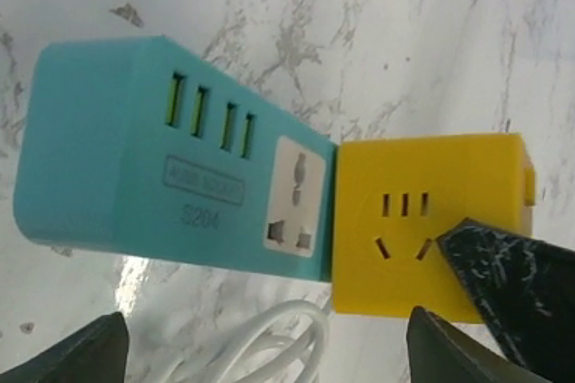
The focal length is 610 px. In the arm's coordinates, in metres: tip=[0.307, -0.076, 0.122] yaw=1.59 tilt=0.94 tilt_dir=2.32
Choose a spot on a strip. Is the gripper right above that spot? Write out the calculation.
Strip: pixel (169, 162)
Where the gripper would land: (46, 232)
Error right in the image ≈ -0.015 m, ignoring height (the point only appears right of the landing spot because of the viewpoint)
Error up in the image ≈ 0.040 m
Image right, in the arm's axes = (cos(yaw), sin(yaw)) = (cos(1.59), sin(1.59)) = (-0.019, 1.000)
Image up, in the arm's axes = (-sin(yaw), cos(yaw)) = (-1.000, -0.019)
Move = error right · image right + error up · image up = -0.015 · (-0.019, 1.000) + 0.040 · (-1.000, -0.019) = (-0.040, -0.016) m
Target = tip + move = (0.307, -0.076) + (-0.040, -0.016) = (0.267, -0.092) m
Distance to move = √((-0.040)² + (-0.016)²) = 0.043 m
Lined up (within 0.02 m)? 0.043 ≥ 0.02, so no
